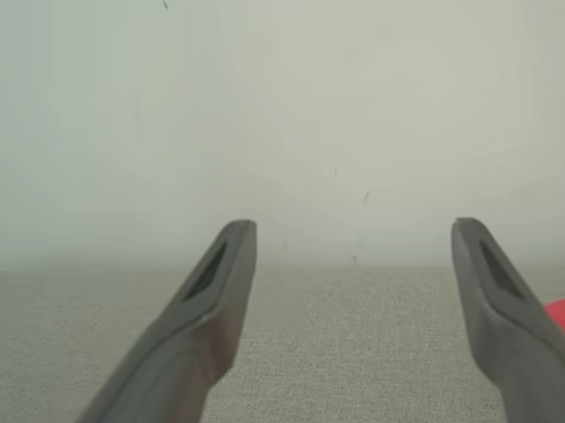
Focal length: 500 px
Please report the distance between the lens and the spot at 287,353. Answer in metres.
0.368

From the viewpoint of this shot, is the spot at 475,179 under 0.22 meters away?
no

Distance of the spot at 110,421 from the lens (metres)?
0.071

